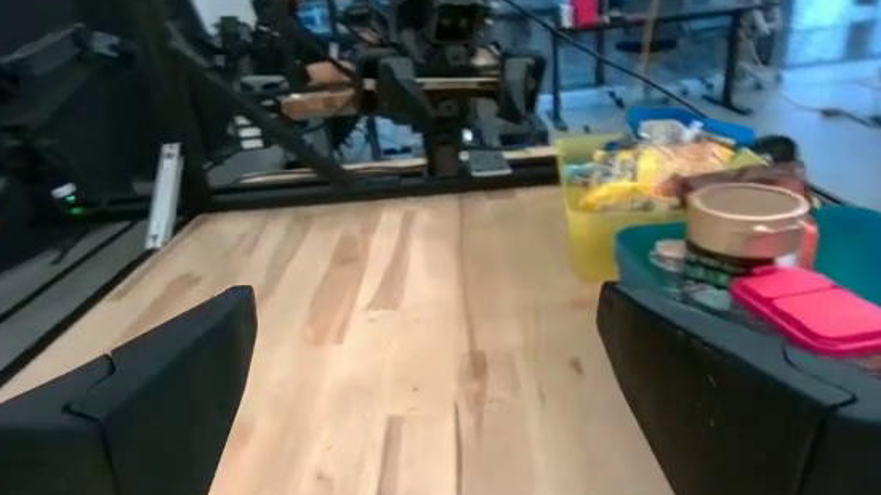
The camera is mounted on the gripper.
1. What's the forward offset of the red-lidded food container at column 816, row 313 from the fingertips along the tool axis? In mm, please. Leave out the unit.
119
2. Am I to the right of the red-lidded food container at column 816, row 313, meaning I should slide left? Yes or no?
no
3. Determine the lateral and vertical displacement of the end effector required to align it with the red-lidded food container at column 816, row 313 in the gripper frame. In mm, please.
191 to the right, 69 down
